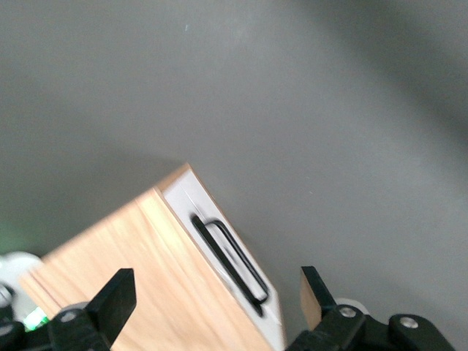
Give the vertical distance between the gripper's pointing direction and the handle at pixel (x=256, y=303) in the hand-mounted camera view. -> According to the wrist camera, the handle at pixel (x=256, y=303) sits relative to the claw's center line at 16.4 centimetres down.
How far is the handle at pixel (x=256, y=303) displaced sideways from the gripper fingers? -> The left-right offset of the handle at pixel (x=256, y=303) with respect to the end effector is 4.2 centimetres to the right.
